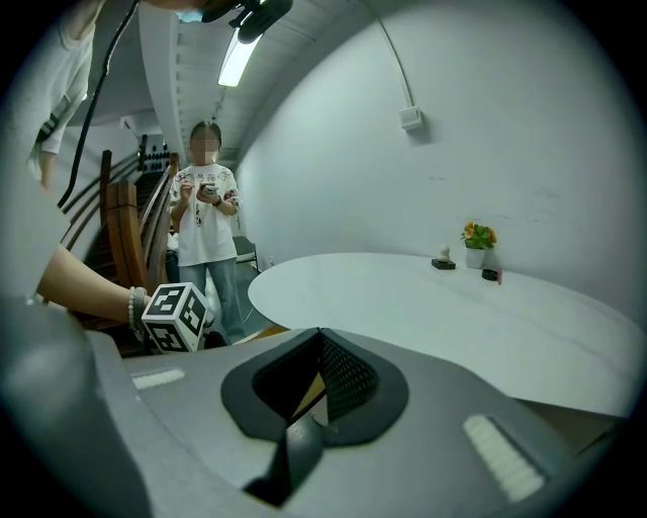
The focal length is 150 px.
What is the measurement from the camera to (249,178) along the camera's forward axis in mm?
2219

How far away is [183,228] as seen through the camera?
67.2 centimetres

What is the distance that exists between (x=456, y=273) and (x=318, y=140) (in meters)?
1.047

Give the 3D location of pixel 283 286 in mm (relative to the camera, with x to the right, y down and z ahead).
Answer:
(-103, 86, 397)

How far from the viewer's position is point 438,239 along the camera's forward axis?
1.622 ft

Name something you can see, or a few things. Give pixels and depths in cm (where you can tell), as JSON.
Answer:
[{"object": "small plant", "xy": [478, 240]}, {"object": "person", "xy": [207, 234], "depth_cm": 75.6}]

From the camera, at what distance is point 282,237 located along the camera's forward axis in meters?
1.553

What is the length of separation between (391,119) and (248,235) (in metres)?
2.889

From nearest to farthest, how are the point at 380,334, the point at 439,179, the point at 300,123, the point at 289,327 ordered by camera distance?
the point at 380,334, the point at 289,327, the point at 439,179, the point at 300,123

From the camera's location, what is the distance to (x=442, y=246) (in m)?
0.413

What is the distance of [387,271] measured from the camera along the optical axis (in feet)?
1.451

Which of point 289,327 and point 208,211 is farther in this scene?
point 208,211

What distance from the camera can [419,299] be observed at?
273 millimetres

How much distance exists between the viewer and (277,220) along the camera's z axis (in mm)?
1567

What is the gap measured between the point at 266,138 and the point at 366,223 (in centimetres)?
169.0

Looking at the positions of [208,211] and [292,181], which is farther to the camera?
[292,181]

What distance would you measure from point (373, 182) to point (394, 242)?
0.976ft

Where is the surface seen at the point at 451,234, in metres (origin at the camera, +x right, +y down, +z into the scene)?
(0.469, -0.074, 0.453)
